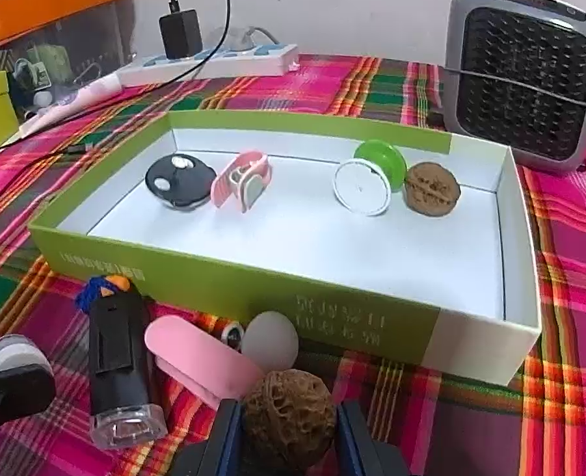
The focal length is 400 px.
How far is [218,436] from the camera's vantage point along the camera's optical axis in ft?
0.298

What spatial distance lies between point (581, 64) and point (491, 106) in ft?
0.252

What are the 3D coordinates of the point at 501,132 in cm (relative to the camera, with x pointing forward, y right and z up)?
(25.4, 14.7, 8.1)

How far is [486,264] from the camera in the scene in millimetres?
185

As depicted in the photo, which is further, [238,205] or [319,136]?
[319,136]

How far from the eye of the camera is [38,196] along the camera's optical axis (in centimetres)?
28.7

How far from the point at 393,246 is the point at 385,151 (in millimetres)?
57

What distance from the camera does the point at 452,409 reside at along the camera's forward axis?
0.424 feet

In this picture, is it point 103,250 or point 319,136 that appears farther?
point 319,136

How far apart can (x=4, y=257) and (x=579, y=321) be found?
1.143ft

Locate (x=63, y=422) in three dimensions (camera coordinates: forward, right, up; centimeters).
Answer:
(13.3, -9.6, -7.2)

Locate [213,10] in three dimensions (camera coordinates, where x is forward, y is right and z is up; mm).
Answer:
(592, -129, 391)

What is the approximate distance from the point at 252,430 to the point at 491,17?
275 mm

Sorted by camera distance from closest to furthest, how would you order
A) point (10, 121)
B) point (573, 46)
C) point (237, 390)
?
1. point (237, 390)
2. point (573, 46)
3. point (10, 121)

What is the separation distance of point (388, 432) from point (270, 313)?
0.060 metres

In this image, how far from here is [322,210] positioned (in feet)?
0.743

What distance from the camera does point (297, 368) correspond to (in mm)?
147

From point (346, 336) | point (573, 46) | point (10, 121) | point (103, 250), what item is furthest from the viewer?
point (10, 121)

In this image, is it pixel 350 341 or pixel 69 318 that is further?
pixel 69 318

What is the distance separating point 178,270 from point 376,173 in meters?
0.110

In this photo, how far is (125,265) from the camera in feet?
0.555

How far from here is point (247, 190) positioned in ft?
0.739

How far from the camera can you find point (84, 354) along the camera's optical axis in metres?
0.160
